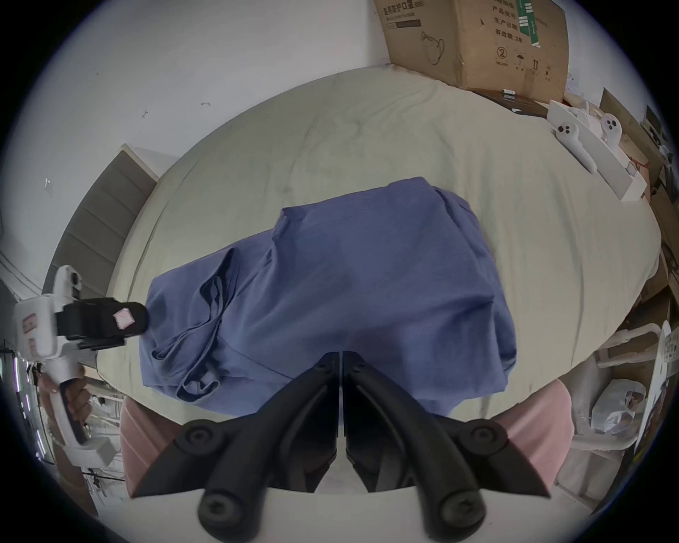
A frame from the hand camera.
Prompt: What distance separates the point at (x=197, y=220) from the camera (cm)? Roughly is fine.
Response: 31

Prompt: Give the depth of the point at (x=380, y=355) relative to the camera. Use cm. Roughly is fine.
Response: 12

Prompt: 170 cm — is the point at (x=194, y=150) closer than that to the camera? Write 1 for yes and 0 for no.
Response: 1

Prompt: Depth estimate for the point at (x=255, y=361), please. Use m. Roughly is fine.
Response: 0.15

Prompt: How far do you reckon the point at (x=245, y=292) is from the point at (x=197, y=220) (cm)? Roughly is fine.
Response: 25

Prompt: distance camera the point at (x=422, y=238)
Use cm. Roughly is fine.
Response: 14

